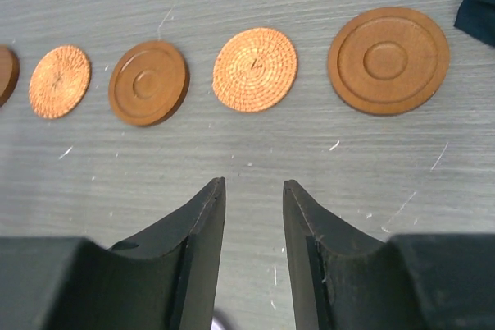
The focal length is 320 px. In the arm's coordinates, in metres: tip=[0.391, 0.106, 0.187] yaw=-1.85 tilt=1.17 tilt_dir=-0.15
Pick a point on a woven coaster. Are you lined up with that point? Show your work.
Woven coaster: at (256, 69)
Going straight down, the gripper lands at: (309, 212)
Error right in the image ≈ -0.048 m
Error up in the image ≈ 0.154 m
Image right, in the arm's axes = (cos(yaw), sin(yaw)) = (cos(-1.85), sin(-1.85)) = (-0.276, -0.961)
Image up, in the arm's axes = (-sin(yaw), cos(yaw)) = (0.961, -0.276)
Move = error right × image right + error up × image up = -0.048 × (-0.276, -0.961) + 0.154 × (0.961, -0.276) = (0.161, 0.004) m
Target = tip + move = (0.391, 0.106) + (0.161, 0.004) = (0.552, 0.110) m
Distance to move = √(0.161² + 0.004²) = 0.161 m
Lined up (within 0.02 m)? 0.161 ≥ 0.02, so no
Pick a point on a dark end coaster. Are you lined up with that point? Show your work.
Dark end coaster: at (388, 58)
Going straight down, the gripper lands at: (309, 212)
Error right in the image ≈ 0.085 m
Error up in the image ≈ 0.141 m
Image right, in the arm's axes = (cos(yaw), sin(yaw)) = (cos(-1.85), sin(-1.85)) = (-0.276, -0.961)
Image up, in the arm's axes = (-sin(yaw), cos(yaw)) = (0.961, -0.276)
Move = error right × image right + error up × image up = 0.085 × (-0.276, -0.961) + 0.141 × (0.961, -0.276) = (0.112, -0.121) m
Target = tip + move = (0.391, 0.106) + (0.112, -0.121) = (0.503, -0.015) m
Distance to move = √(0.112² + (-0.121)²) = 0.165 m
Lined up (within 0.02 m)? 0.165 ≥ 0.02, so no
